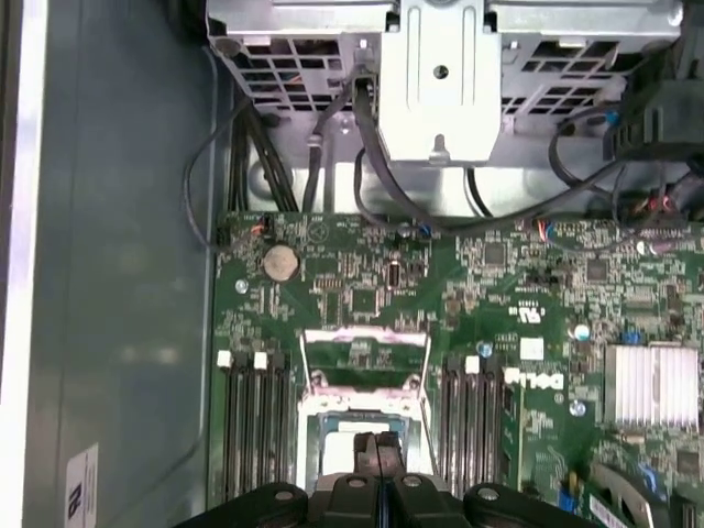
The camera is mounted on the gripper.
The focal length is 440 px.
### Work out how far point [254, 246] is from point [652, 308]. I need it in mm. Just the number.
234

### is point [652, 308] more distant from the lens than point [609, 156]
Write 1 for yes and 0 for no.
1

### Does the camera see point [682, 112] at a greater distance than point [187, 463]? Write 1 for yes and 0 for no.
0

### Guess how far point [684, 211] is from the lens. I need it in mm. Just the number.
246

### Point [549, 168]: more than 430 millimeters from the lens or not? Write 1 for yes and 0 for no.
0

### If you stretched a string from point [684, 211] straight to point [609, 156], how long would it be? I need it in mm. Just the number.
83

